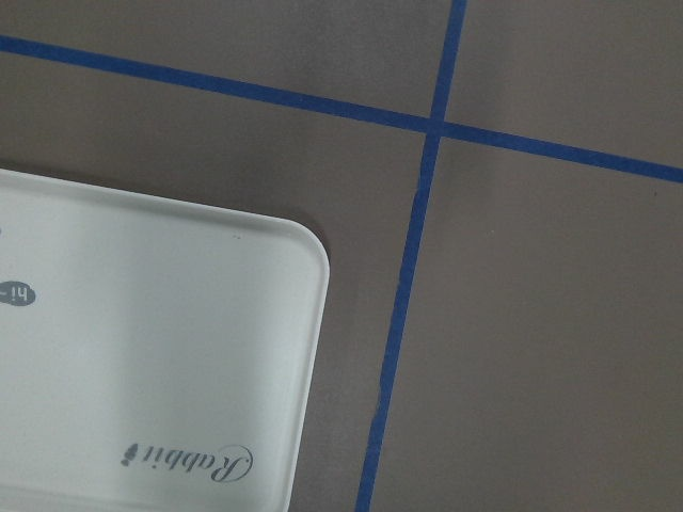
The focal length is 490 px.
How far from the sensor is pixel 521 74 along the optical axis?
1.110 ft

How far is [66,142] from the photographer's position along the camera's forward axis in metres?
0.32

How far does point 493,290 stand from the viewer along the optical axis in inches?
13.65

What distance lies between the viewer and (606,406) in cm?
35.7

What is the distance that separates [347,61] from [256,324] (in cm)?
18.9

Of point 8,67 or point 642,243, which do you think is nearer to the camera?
point 8,67

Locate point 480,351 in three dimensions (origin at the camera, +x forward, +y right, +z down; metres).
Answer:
(0.349, 0.099, 0.069)

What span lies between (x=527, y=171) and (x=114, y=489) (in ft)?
1.18

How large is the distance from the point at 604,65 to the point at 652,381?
0.750ft

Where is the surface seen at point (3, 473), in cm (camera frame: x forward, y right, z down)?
(33.3, -23.0, 14.9)

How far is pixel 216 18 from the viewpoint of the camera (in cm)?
32.5

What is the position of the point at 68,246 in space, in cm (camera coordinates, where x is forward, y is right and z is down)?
(32.6, -18.1, -0.5)

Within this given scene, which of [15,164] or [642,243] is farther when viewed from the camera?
[642,243]

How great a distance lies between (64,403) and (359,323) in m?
0.21

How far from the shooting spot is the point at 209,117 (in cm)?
32.9

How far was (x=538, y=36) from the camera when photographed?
337mm

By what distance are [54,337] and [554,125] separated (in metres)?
0.37

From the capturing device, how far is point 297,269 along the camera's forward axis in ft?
1.10

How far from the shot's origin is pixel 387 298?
343 mm

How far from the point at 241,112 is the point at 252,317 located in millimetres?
138

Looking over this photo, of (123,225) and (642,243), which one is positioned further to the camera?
(642,243)
